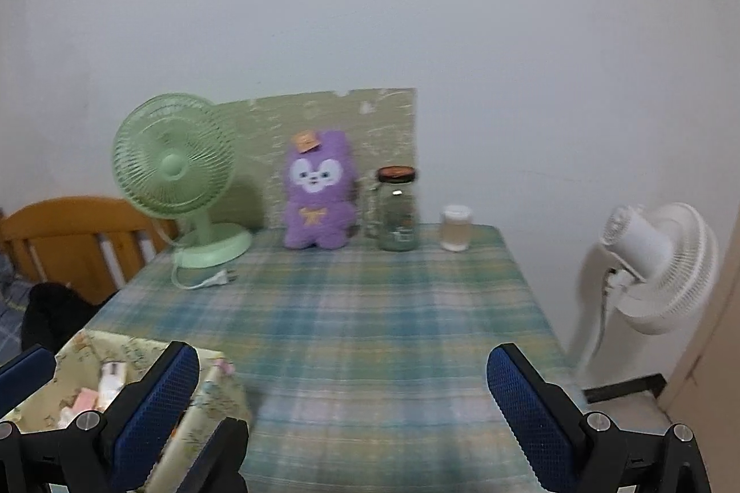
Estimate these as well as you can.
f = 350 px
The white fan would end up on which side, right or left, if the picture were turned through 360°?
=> Right
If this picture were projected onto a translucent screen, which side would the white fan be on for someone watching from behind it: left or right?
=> Left
